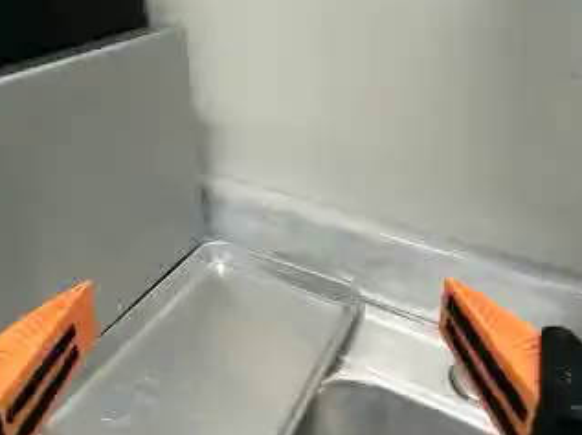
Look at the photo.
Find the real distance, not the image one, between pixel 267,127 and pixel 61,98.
270 mm

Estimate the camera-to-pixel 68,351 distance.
159 mm

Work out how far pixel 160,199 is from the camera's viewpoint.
509 mm

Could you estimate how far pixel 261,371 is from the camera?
485 mm

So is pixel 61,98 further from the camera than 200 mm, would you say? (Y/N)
Y

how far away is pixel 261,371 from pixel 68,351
351 mm

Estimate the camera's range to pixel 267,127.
566 mm

